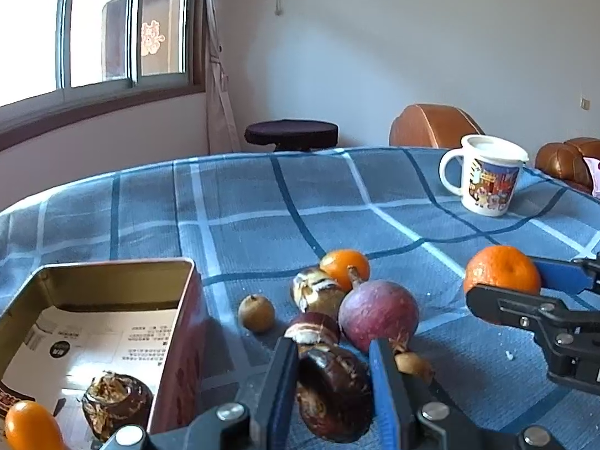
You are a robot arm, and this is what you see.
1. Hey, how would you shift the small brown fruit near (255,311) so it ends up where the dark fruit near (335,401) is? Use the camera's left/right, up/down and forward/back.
5.3 cm to the right; 1.3 cm down; 11.5 cm back
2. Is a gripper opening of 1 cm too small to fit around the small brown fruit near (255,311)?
yes
